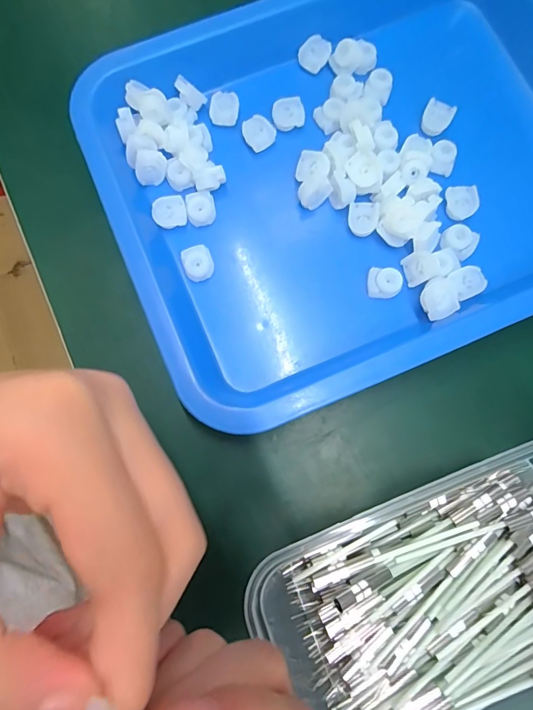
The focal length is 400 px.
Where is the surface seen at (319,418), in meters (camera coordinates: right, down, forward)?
(0.028, 0.034, 0.213)

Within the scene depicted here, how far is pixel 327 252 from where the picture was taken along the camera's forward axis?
0.23m

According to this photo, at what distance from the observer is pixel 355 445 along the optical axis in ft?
0.69

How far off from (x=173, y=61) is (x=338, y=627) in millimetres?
304

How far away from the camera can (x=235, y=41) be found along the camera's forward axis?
0.24 m

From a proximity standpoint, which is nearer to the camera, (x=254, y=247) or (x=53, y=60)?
(x=254, y=247)

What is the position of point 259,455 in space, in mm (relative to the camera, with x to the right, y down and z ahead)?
(-4, 53, 210)

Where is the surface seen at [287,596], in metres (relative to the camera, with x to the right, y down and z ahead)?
(0.009, 0.104, 0.173)

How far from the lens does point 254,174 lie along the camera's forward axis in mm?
240

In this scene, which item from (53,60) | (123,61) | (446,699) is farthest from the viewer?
(53,60)

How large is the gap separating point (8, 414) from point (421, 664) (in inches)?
7.60

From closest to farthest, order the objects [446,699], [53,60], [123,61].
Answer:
[446,699] → [123,61] → [53,60]

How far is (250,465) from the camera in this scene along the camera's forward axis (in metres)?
0.21

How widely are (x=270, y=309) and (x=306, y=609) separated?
0.14m

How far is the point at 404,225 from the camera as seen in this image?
0.21 metres

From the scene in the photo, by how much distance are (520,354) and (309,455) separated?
0.420ft

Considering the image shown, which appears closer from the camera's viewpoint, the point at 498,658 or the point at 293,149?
the point at 498,658

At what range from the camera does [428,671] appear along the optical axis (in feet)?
0.57

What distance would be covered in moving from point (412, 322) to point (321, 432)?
7.7 centimetres

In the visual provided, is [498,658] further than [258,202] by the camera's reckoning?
No

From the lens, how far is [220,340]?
220 mm

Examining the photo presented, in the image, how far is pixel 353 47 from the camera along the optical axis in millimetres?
240

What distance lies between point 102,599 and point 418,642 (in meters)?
0.15
